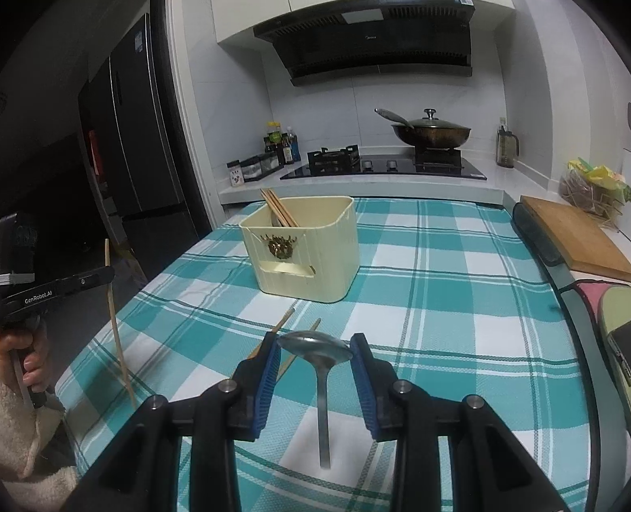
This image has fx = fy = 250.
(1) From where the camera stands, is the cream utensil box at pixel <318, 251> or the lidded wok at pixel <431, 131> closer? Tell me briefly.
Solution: That's the cream utensil box.
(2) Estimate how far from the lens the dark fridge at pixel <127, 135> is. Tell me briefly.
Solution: About 887mm.
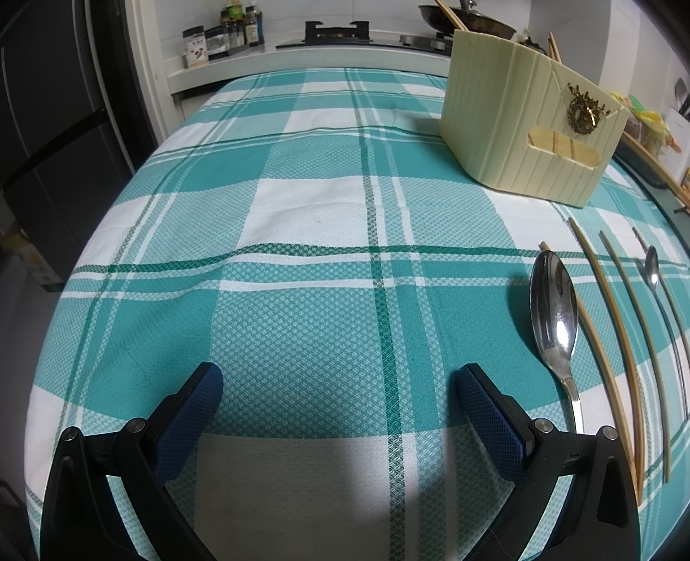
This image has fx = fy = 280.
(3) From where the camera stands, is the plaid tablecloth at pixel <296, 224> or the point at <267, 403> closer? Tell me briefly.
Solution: That's the point at <267, 403>.
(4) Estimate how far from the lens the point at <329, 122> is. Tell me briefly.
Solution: About 263mm.
